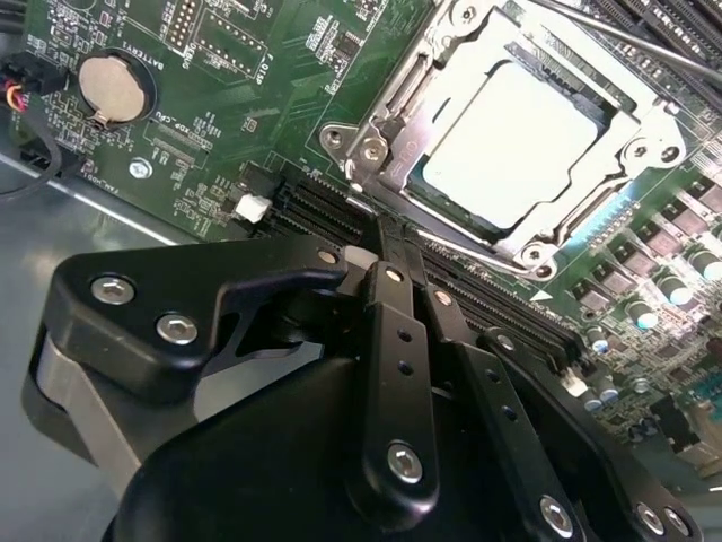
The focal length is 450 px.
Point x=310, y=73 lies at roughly 136 millimetres from the camera.
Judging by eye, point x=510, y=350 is 115 millimetres from the camera.
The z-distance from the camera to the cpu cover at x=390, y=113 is 137 millimetres.
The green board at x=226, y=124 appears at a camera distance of 147 millimetres.
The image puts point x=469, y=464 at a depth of 76 millimetres.
